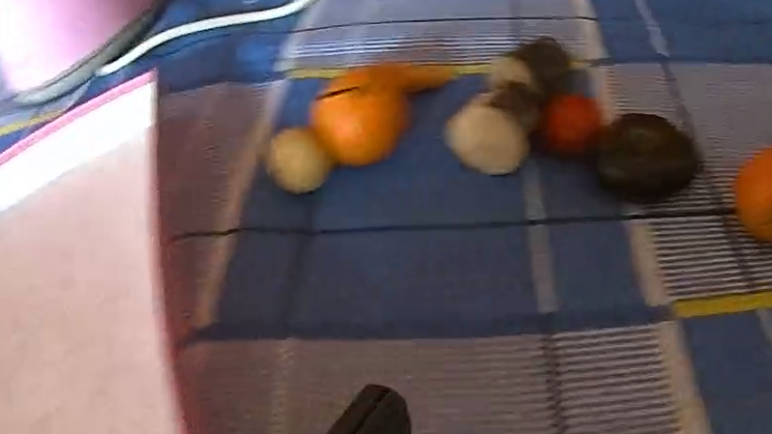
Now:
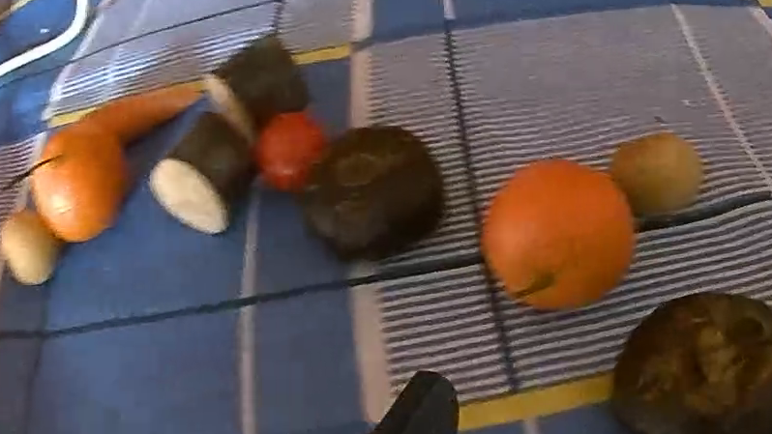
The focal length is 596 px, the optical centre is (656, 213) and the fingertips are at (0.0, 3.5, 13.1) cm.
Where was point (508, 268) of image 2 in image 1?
[755, 208]
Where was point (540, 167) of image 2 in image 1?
out of view
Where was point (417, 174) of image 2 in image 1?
[681, 150]
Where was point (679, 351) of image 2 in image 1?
out of view
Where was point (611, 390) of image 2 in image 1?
out of view
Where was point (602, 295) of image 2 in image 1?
out of view
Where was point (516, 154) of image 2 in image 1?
[725, 151]
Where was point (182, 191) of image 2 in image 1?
[485, 136]
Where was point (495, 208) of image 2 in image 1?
[744, 172]
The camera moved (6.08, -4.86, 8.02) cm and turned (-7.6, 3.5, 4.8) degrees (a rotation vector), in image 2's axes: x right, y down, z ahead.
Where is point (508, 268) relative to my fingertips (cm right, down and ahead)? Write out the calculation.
Same point in image 1: (755, 208)
Lens distortion: small
Without the rotation = (755, 208) rotated by (7.6, -3.5, -4.8) degrees = (715, 122)
Disparity in x = 715 - 508 = 207 px
Pixels from centre = 715 - 656 = 59 px
Depth = (focal length · move right - pixels from centre · move ahead) / disparity = (596 · 6.08 - 59 · 8.02) / 207 = (3623.68 - 473.18) / 207 = 3150.5 / 207 = 15.2 cm
Right of the camera = (x - centre x) · depth / focal length = (508 - 656) · 15.2 / 596 = -3.8 cm
Down from the camera = (y - centre y) · depth / focal length = (268 - 213) · 15.2 / 596 = 1.4 cm
From the fingertips = (right, down, depth) - fingertips = (-3.8, 1.4, 15.2) - (0.0, 3.5, 13.1) = (-3.8, -2.1, 2.1) cm
Would closing now pinch that exact spot? no
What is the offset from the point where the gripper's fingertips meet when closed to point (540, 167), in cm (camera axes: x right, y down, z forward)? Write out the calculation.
Same point in image 1: out of view, so can't triangulate
Estimated depth ≈ 14.9 cm
Right of the camera = (x - centre x) · depth / focal length = (540 - 656) · 14.9 / 596 = -2.9 cm
Down from the camera = (y - centre y) · depth / focal length = (167 - 213) · 14.9 / 596 = -1.1 cm
From the fingertips = (right, down, depth) - fingertips = (-2.9, -1.1, 14.9) - (0.0, 3.5, 13.1) = (-2.9, -4.6, 1.8) cm
Would closing now pinch that exact spot? no
